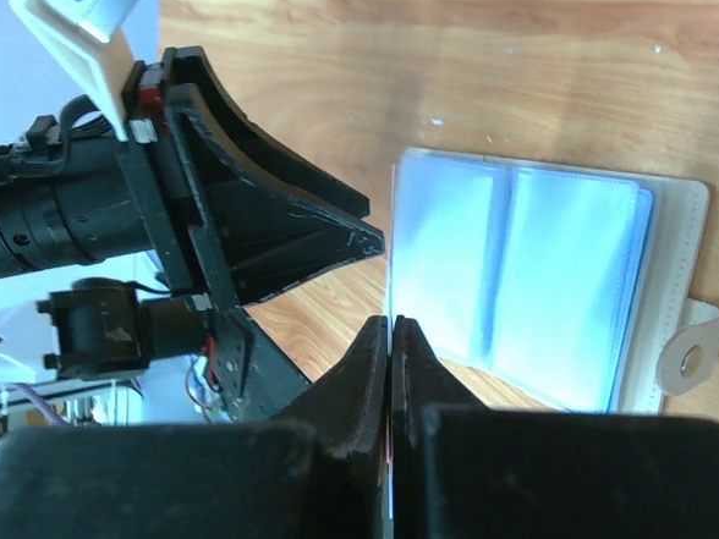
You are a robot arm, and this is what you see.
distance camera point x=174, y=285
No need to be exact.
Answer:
237 mm.
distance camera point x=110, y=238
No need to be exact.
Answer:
229 mm.
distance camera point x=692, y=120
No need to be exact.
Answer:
174 mm.
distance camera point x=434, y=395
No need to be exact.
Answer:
87 mm.
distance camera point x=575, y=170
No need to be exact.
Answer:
212 mm.
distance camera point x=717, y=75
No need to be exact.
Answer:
167 mm.
